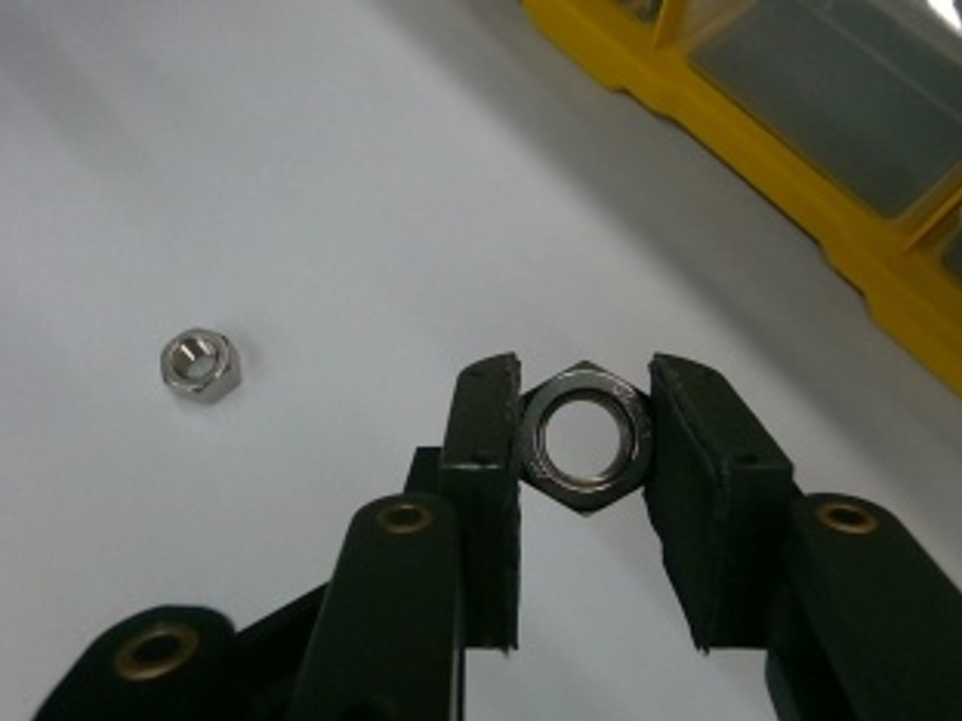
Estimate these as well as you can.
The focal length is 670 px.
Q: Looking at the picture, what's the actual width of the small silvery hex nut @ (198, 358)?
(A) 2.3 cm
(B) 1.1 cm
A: (A)
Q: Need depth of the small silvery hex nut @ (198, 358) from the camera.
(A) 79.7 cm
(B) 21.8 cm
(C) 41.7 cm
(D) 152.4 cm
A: (B)
